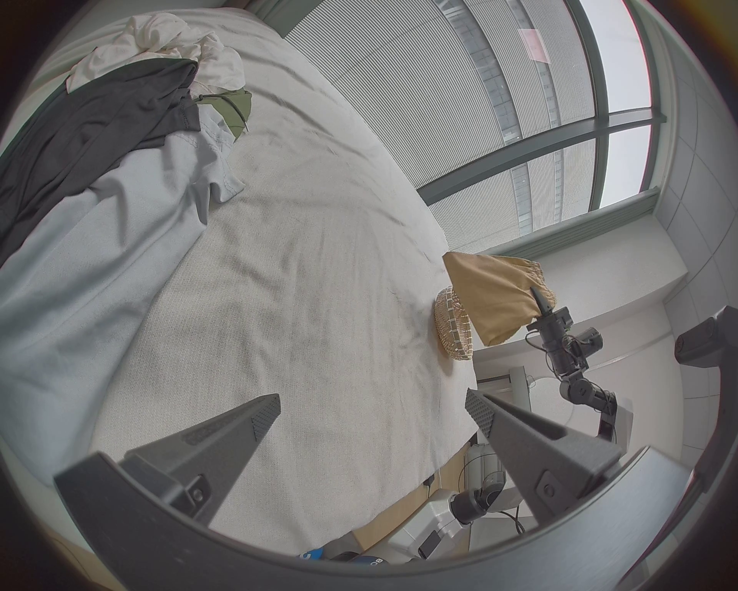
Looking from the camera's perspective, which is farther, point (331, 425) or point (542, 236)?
point (542, 236)

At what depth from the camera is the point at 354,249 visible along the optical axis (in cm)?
39.3

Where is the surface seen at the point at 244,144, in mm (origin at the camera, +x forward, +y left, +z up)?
(229, 192, 235)

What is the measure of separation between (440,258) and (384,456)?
39.80 inches

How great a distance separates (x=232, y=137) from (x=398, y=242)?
0.492 meters

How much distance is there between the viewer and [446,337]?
58.7 cm

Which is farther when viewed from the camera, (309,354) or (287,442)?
(309,354)

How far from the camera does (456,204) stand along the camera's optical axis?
54.00 inches

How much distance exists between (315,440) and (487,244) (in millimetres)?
2057

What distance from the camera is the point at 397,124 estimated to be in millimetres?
952

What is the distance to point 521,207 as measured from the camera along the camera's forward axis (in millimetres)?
1332

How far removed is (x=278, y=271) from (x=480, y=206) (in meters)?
1.656

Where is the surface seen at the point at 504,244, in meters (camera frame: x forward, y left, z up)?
(1.616, -1.279, 0.483)

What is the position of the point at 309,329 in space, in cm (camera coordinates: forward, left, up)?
(25.3, 7.7, -4.5)

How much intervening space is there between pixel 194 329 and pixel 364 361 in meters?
0.246

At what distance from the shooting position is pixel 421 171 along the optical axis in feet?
4.105

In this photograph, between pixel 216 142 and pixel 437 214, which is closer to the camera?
pixel 216 142

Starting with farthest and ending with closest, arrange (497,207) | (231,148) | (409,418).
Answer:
(497,207), (409,418), (231,148)

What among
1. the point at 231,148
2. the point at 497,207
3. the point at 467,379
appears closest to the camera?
the point at 231,148

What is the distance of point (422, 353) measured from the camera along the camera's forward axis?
497mm

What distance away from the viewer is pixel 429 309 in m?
0.644

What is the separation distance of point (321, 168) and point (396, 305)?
1.146ft

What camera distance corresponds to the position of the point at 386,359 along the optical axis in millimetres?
373
